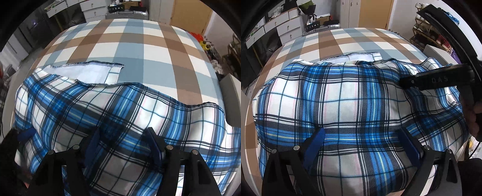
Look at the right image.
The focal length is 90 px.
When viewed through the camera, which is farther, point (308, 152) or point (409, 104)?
point (409, 104)

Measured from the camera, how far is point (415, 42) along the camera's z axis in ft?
3.299

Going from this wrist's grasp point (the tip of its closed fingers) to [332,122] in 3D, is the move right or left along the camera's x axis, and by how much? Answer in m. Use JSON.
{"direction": "left", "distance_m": 0.036}

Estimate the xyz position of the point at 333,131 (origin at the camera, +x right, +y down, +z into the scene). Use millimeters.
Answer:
(-35, 37, 113)

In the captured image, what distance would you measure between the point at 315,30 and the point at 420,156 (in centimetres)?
113.2

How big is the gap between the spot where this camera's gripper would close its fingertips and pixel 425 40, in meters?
1.510

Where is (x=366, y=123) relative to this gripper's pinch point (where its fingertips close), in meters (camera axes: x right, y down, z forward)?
(0.008, -0.008, -0.011)

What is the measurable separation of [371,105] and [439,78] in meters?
0.108

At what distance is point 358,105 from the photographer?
12.0 centimetres

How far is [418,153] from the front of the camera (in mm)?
62

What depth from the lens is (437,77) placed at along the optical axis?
0.312 feet

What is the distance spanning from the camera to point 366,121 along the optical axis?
12.0cm

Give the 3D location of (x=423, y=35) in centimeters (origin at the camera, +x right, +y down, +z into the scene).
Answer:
(88.2, -94.4, 81.7)

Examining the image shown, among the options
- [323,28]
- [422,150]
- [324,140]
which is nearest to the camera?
[422,150]

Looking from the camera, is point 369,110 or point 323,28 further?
point 323,28

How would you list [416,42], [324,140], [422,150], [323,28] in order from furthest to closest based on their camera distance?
1. [416,42]
2. [323,28]
3. [324,140]
4. [422,150]

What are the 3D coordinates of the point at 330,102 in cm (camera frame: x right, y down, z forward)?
(-4.0, 0.0, 11.8)

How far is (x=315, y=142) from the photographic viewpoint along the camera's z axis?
0.084 m

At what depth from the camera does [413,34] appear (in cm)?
108.8

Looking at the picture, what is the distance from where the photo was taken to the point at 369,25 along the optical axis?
1335 mm

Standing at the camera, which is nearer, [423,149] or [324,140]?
[423,149]

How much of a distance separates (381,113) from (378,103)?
1.3 centimetres

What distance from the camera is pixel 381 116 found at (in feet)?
0.403

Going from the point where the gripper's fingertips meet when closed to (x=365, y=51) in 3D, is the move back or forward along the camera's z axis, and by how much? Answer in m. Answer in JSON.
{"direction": "forward", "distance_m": 0.119}

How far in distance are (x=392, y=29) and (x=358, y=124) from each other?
2151 millimetres

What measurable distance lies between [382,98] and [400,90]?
1.50 inches
